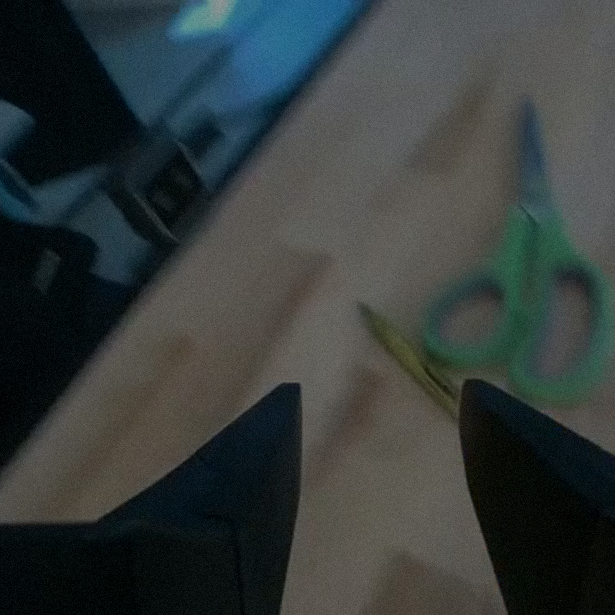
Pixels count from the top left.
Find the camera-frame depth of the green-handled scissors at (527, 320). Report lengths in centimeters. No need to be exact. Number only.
23
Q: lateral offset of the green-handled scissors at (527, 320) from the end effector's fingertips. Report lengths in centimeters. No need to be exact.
right by 7
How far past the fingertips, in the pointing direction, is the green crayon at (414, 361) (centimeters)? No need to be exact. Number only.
11
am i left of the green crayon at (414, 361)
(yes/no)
yes
